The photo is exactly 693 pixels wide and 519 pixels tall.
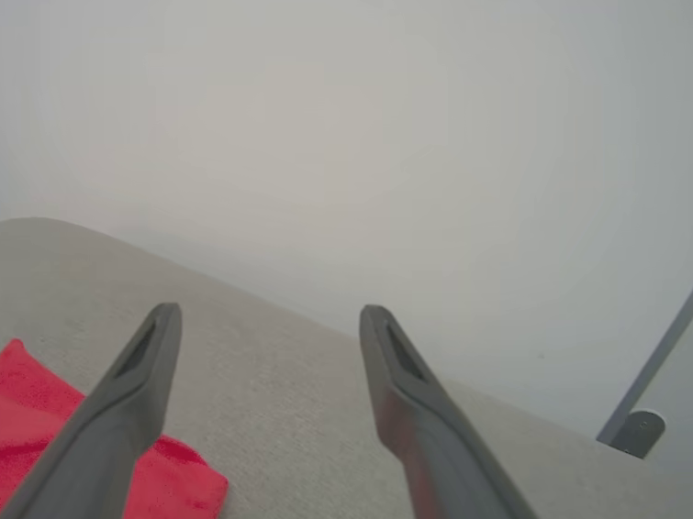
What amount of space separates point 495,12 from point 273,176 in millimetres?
331

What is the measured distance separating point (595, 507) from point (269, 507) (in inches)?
9.13

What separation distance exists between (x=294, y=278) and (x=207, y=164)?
22.5 centimetres

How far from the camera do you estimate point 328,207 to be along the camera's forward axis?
65.2 centimetres

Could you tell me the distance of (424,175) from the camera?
1.947 ft

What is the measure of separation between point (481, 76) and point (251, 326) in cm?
37.1

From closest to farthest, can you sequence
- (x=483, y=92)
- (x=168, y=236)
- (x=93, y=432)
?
(x=93, y=432)
(x=483, y=92)
(x=168, y=236)

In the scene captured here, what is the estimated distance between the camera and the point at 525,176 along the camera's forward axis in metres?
0.557

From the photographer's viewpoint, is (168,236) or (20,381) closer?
(20,381)

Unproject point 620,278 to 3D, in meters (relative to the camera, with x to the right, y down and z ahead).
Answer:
(0.303, 0.022, 0.563)

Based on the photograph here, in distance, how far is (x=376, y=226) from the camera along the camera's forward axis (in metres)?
0.639

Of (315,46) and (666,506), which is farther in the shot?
(315,46)

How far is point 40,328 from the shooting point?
40.1 cm

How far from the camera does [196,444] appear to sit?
12.31 inches

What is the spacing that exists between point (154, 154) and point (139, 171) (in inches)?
1.95

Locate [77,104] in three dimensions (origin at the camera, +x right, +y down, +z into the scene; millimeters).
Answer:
(-459, -270, 716)

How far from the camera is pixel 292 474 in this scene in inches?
12.10

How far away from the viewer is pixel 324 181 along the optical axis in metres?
0.640

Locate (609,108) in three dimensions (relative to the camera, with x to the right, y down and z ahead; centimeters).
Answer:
(26.1, -15.2, 50.6)

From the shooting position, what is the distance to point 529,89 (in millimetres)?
523

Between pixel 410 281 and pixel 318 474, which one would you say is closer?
pixel 318 474

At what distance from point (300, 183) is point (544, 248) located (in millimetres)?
320

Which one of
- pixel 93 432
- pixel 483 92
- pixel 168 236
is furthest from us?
pixel 168 236
